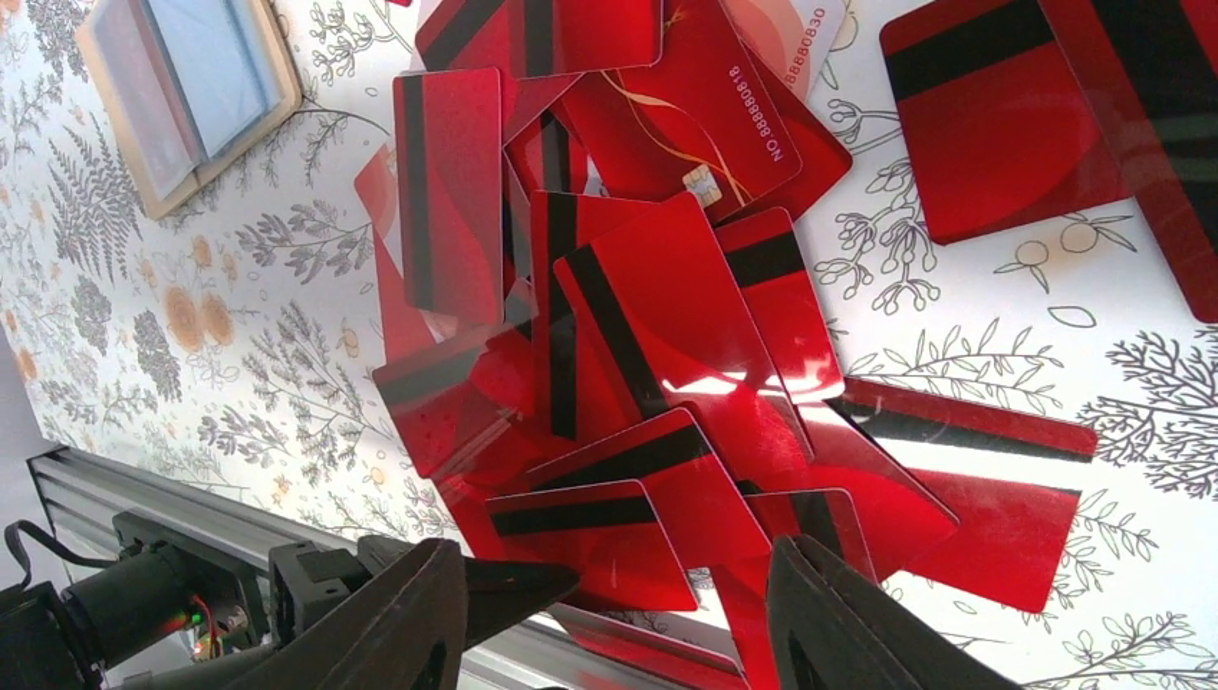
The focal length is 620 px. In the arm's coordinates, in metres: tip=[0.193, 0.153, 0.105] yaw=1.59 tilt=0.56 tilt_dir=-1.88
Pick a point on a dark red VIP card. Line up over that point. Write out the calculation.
Dark red VIP card: at (1013, 164)
Spot straight below the gripper: (802, 391)
Gap right in the picture ≈ 0.042 m
Gap up in the picture ≈ 0.060 m
Picture right, in the arm's axes = (cos(yaw), sin(yaw)) = (cos(1.59), sin(1.59)) = (-0.019, 1.000)
Picture up, in the arm's axes = (-sin(yaw), cos(yaw)) = (-1.000, -0.019)
Move = gap right · picture right + gap up · picture up = 0.042 · (-0.019, 1.000) + 0.060 · (-1.000, -0.019) = (-0.061, 0.041) m
Goal = tip + move = (0.193, 0.153) + (-0.061, 0.041) = (0.132, 0.194) m
Length of the move = √((-0.061)² + 0.041²) = 0.073 m
Lined up before moving (within 0.02 m)? 0.073 ≥ 0.02, so no
